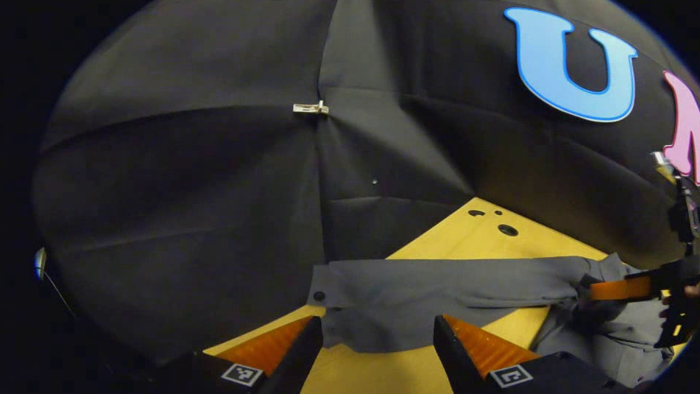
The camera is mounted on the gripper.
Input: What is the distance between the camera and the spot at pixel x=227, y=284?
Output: Approx. 0.545 meters
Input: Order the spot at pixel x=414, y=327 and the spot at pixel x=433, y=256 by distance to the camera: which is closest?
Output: The spot at pixel x=414, y=327
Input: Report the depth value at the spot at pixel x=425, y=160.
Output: Approx. 0.636 meters
